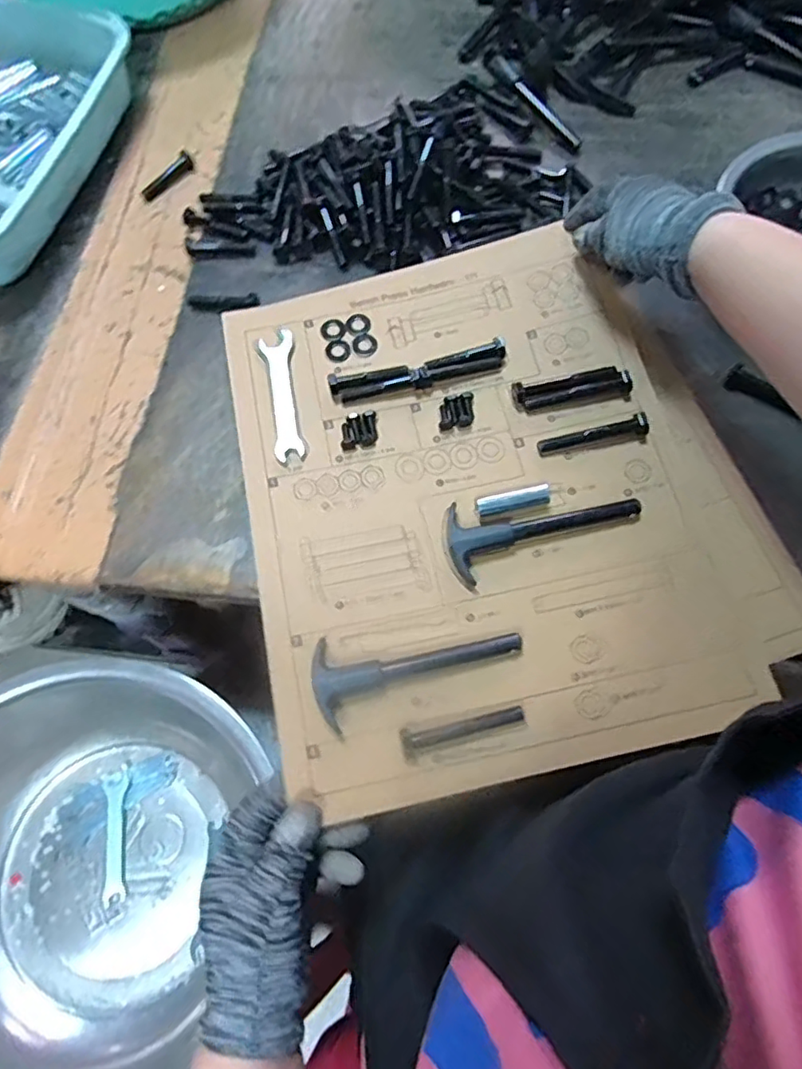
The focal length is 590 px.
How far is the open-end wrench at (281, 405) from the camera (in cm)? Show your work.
Edge pixels: (276, 334), (291, 461)
True size across the line of sight ≈ 9.5 cm
Size in pixels = sqrt((291 - 276)^2 + (461 - 334)^2) = 128 px
Distance = focal length * true size / size in pixels = 590 * 9.5 / 128 = 43.8 cm
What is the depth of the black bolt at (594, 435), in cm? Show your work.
Edge pixels: (539, 455), (649, 424)
True size across the line of sight ≈ 7.9 cm
Size in pixels = sqrt((649 - 539)^2 + (455 - 424)^2) = 114 px
Distance = focal length * true size / size in pixels = 590 * 7.9 / 114 = 40.9 cm
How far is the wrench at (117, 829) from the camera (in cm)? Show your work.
Edge pixels: (117, 773), (114, 907)
True size across the line of sight ≈ 12.5 cm
Size in pixels = sqrt((117 - 114)^2 + (907 - 773)^2) = 134 px
Distance = focal length * true size / size in pixels = 590 * 12.5 / 134 = 55.0 cm
